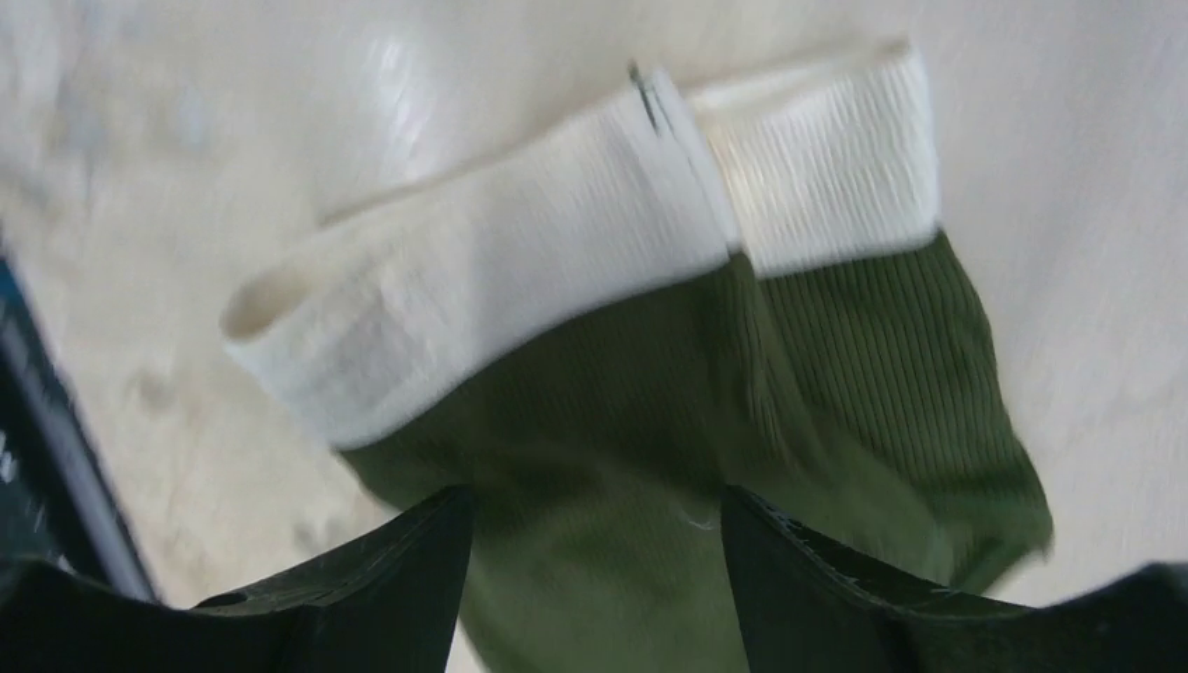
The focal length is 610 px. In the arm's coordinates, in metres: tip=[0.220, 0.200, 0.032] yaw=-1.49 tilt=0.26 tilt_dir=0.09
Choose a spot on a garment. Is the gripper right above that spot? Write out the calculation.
Garment: at (649, 316)
Where the gripper would land: (595, 460)
Error right in the picture ≈ 0.013 m
Error up in the picture ≈ 0.039 m
Picture right, in the arm's axes = (cos(yaw), sin(yaw)) = (cos(-1.49), sin(-1.49)) = (0.081, -0.997)
Picture up, in the arm's axes = (-sin(yaw), cos(yaw)) = (0.997, 0.081)
Move = error right · picture right + error up · picture up = 0.013 · (0.081, -0.997) + 0.039 · (0.997, 0.081) = (0.040, -0.010) m
New position = tip + move = (0.220, 0.200) + (0.040, -0.010) = (0.260, 0.190) m
Length of the move = √(0.040² + (-0.010)²) = 0.041 m
Lined up (within 0.02 m)? 0.041 ≥ 0.02, so no
